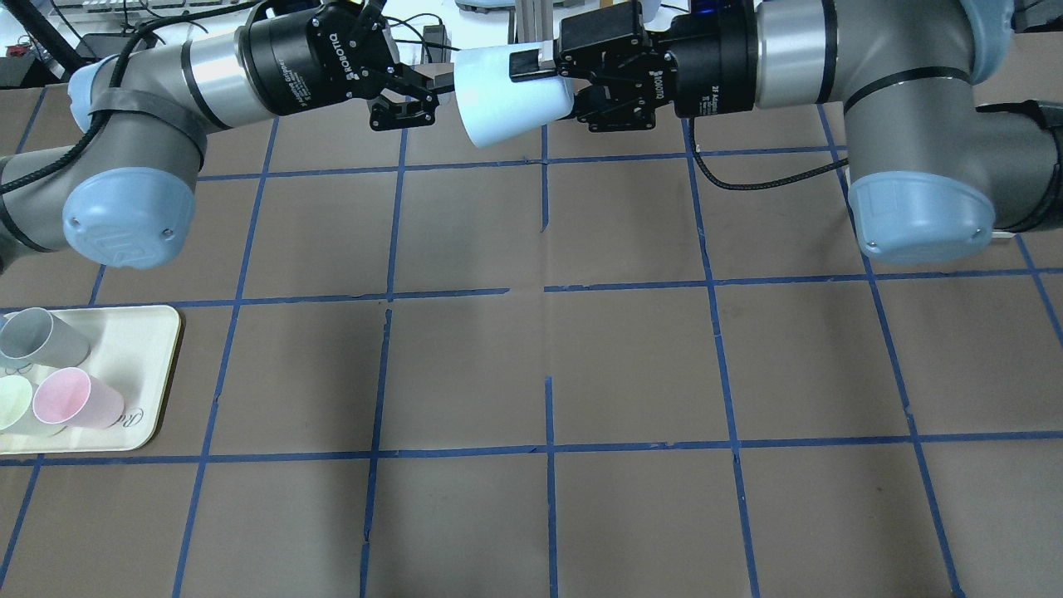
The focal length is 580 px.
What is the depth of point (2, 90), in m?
1.142
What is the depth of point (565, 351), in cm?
84.1
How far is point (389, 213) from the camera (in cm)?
95.8
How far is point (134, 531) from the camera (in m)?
0.771
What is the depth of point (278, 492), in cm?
78.0
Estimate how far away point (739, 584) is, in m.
0.707
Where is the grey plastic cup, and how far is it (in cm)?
(32, 333), 84.3 cm
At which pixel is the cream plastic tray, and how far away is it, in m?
(134, 345), 0.878 m
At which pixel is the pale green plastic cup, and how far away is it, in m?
(16, 393), 0.800 m
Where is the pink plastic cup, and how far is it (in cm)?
(65, 395), 81.0 cm
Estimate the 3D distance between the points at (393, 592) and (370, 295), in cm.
41.9
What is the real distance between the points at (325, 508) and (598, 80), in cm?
64.4
